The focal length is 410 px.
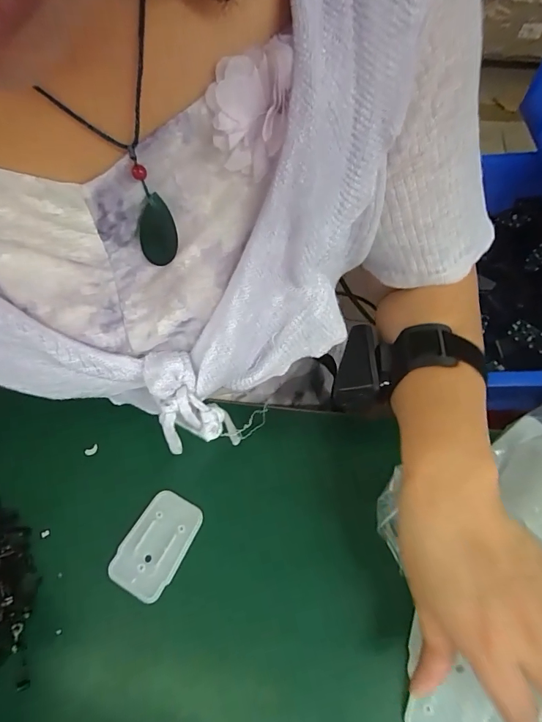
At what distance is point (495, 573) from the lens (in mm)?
205

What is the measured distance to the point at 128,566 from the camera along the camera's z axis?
0.297 meters

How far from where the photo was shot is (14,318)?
188 mm

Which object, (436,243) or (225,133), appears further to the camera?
(436,243)

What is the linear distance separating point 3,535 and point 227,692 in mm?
200

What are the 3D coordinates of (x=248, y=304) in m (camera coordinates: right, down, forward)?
(-0.011, -0.028, 0.200)

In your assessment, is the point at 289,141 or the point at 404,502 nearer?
the point at 289,141

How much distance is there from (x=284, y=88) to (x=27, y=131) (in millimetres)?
97

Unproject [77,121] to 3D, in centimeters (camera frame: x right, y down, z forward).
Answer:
(-7.2, -8.9, 15.2)

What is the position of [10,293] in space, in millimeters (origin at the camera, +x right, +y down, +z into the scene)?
(-120, -31, 188)

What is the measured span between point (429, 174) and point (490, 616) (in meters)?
0.230

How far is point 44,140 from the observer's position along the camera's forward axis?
0.153m

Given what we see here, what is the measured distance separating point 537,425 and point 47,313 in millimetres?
360

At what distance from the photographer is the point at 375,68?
0.550 feet

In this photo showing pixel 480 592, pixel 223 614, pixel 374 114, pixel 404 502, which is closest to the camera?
pixel 374 114

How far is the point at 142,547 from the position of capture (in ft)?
0.992

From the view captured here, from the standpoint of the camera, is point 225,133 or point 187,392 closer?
point 225,133

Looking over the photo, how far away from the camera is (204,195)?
18.5 cm

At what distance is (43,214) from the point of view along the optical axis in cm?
17.1

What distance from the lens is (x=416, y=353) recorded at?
27.4cm

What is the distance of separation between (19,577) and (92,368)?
196 mm

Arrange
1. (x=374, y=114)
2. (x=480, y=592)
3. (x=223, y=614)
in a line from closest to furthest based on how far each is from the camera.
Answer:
(x=374, y=114) → (x=480, y=592) → (x=223, y=614)

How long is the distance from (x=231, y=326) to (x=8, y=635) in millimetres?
268
